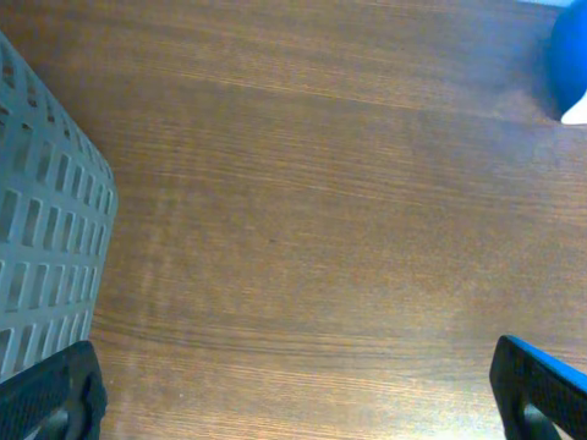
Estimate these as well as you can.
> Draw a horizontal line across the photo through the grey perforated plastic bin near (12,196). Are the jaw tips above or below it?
The jaw tips appear below the grey perforated plastic bin near (12,196) in the photo.
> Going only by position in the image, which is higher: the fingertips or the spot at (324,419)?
In the image, the fingertips appear higher than the spot at (324,419).
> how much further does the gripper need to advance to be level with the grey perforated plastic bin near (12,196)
Something like 12.5 centimetres.
